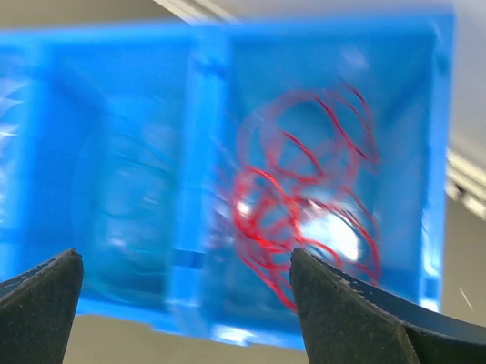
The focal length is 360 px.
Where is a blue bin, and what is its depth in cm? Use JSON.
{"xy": [86, 139], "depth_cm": 35.8}
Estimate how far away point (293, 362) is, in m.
0.321
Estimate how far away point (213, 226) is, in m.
0.263
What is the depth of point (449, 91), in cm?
21.8
